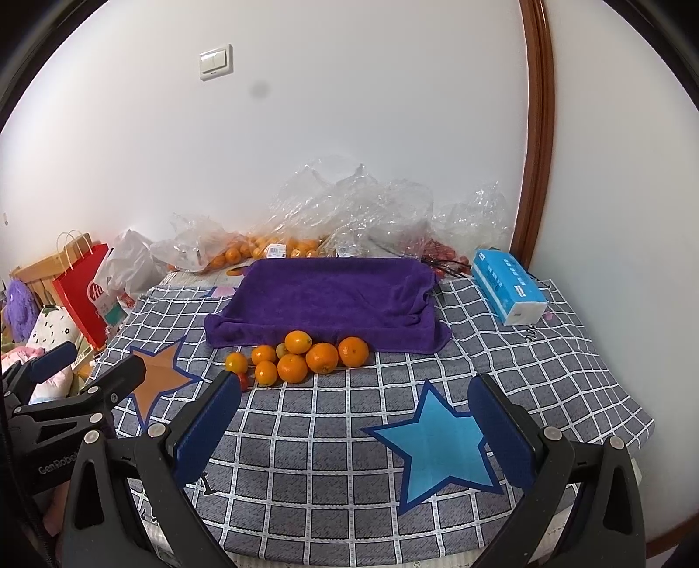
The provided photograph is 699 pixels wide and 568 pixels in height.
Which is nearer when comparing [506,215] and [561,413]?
[561,413]

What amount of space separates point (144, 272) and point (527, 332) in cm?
90.4

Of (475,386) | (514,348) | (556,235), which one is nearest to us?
(475,386)

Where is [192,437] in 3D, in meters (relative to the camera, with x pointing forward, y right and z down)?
(0.065, -0.051, 0.044)

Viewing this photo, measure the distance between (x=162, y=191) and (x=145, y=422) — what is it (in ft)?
2.04

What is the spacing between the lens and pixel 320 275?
0.54m

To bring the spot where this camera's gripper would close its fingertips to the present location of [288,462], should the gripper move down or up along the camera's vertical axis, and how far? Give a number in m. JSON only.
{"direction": "down", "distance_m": 0.142}

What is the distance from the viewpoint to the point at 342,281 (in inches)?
20.34

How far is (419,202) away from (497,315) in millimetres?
240

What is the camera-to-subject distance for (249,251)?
61.8cm

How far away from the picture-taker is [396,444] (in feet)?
0.86

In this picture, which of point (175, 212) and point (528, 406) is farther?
point (175, 212)

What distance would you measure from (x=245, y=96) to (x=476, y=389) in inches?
27.16

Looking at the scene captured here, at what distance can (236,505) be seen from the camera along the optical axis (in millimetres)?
199

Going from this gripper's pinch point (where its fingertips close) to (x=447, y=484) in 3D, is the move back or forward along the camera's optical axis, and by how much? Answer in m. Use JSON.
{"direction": "forward", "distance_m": 0.092}

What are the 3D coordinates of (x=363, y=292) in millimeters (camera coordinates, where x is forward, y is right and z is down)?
(488, 15, -8)

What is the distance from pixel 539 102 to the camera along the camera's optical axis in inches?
16.24

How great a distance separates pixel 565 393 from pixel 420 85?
25.90 inches

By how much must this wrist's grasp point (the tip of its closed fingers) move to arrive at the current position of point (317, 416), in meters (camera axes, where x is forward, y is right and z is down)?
(0.171, -0.046, 0.107)

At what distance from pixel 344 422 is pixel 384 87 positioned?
64.2 cm

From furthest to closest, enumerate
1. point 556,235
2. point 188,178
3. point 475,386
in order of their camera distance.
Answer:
point 188,178 > point 556,235 > point 475,386

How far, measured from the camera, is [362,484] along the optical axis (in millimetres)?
229

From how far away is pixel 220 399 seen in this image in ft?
0.29

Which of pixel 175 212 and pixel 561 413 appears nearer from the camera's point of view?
pixel 561 413

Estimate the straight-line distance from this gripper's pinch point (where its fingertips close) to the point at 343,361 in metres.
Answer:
0.23

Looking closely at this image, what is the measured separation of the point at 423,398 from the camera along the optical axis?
12.39 inches

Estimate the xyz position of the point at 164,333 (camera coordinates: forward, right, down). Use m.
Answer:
(0.411, -0.356, 0.067)
